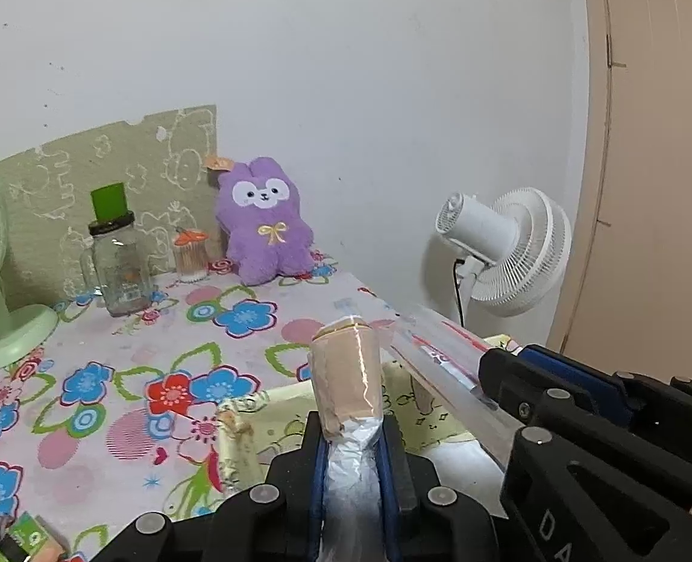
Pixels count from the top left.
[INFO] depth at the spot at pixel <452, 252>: 90.6 centimetres
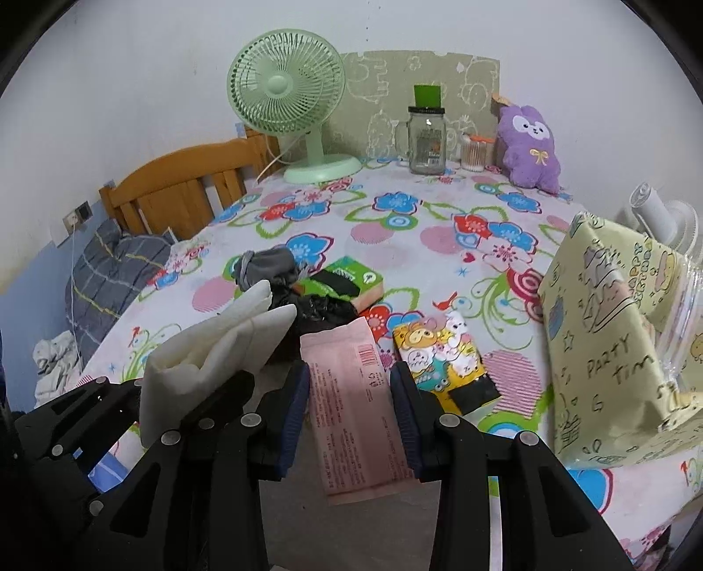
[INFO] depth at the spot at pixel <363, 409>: 10.9 centimetres
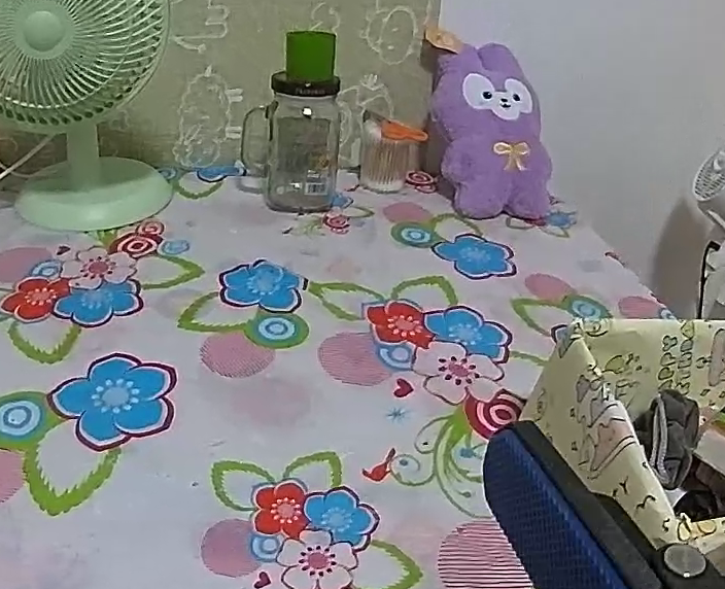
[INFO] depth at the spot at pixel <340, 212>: 68.1 centimetres
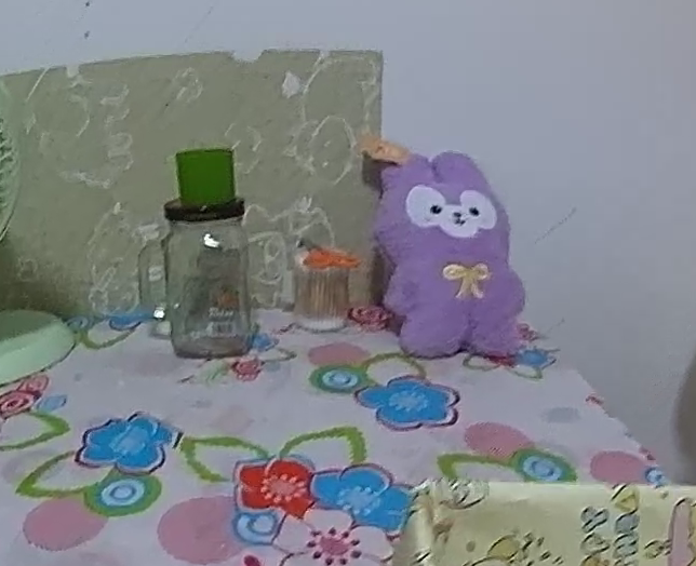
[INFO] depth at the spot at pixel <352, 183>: 71.8 centimetres
